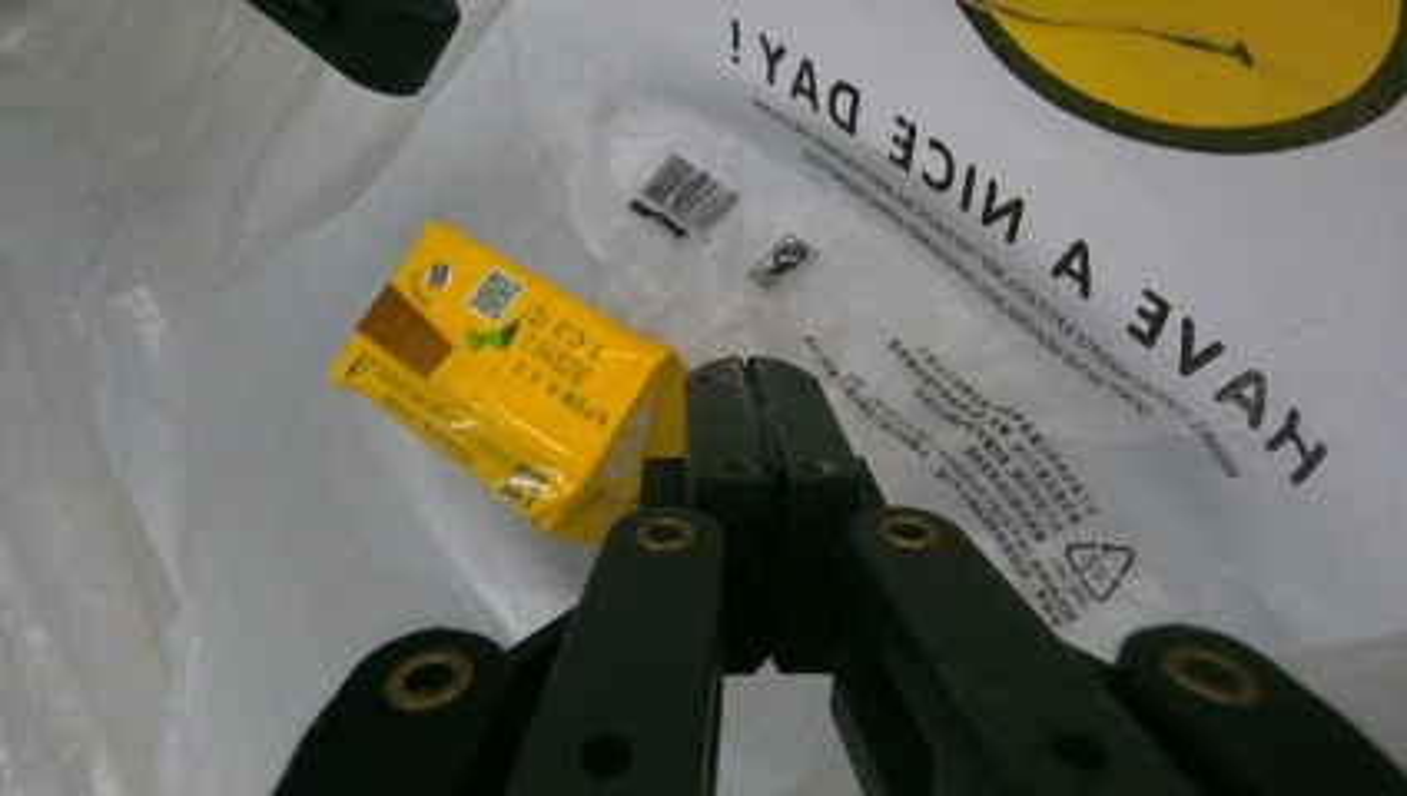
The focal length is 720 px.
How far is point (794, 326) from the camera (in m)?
0.239
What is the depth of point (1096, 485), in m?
0.199
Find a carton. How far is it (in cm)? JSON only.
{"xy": [489, 376], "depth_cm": 13.5}
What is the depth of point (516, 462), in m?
0.129
